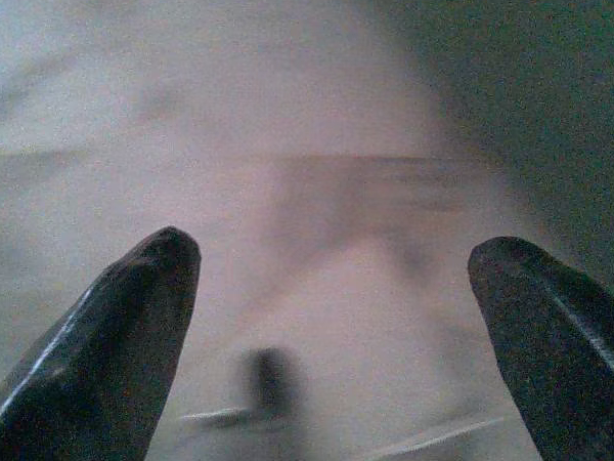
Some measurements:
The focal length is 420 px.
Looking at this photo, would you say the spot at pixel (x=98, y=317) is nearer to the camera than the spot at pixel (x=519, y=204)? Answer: Yes.
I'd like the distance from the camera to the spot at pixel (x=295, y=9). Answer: 80.3 centimetres.
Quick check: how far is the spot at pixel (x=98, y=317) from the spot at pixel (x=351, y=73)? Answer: 81.2 centimetres.
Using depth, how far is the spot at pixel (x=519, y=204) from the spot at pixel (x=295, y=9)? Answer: 57.6 centimetres.
